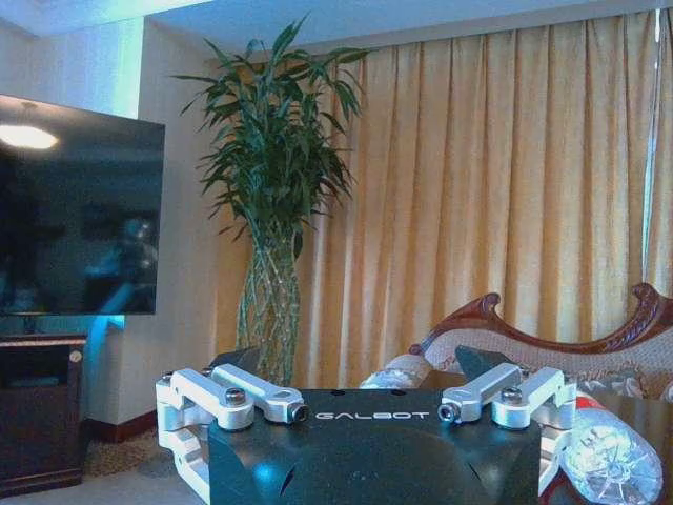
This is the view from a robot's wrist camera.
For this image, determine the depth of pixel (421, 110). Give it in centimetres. 245.2 centimetres
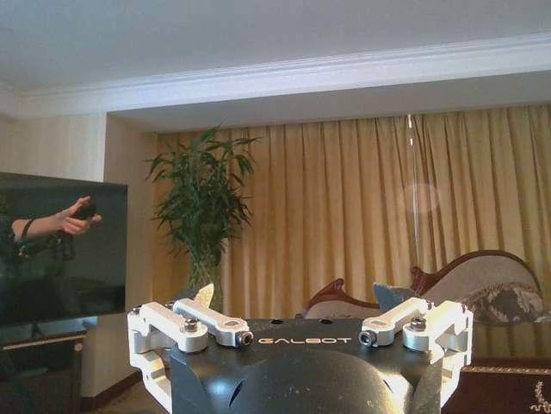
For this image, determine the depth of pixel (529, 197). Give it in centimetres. 291.4 centimetres
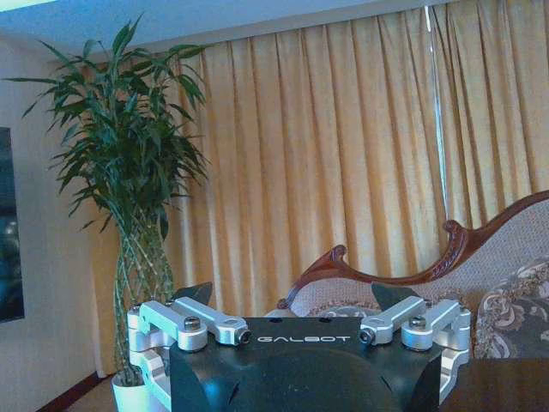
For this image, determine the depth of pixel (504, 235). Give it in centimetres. 159.1 centimetres
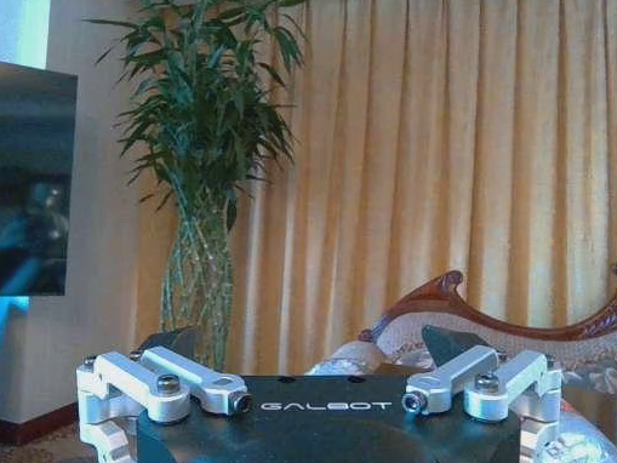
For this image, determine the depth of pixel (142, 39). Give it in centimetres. 213.9 centimetres
